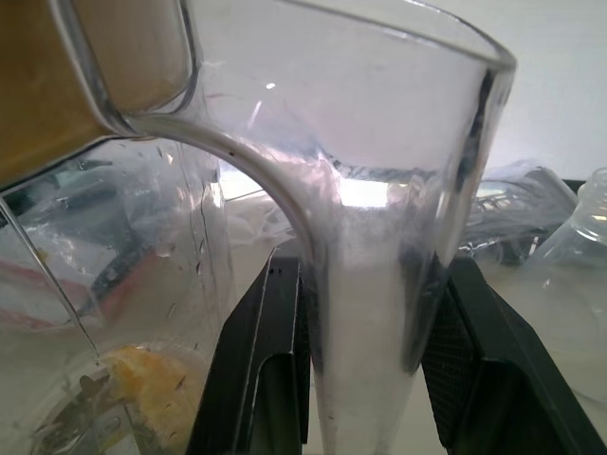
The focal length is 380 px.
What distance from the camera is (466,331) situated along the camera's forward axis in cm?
6.2

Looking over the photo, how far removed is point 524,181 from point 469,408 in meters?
0.516

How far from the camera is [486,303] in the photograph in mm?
67

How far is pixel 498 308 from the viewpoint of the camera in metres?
0.066

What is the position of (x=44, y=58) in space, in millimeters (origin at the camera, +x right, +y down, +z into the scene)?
(-50, -33, 73)

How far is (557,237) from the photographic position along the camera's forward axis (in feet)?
1.126

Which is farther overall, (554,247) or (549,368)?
(554,247)

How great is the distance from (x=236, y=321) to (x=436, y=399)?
0.042m

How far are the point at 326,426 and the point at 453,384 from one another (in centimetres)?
2.6

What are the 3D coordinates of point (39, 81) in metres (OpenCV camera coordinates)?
(-0.052, -0.029, 0.074)

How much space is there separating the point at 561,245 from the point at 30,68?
1.323 feet

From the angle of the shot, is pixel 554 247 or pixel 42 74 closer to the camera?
pixel 42 74

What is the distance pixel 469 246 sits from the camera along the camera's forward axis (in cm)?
43.7

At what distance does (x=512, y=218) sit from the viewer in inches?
17.37

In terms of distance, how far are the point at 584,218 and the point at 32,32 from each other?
0.388 metres

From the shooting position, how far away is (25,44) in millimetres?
72

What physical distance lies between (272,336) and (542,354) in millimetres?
43

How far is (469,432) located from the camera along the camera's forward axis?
0.064 meters

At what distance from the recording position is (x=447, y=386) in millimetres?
68

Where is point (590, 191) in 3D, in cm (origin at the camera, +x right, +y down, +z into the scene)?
(24.2, -3.0, 31.0)
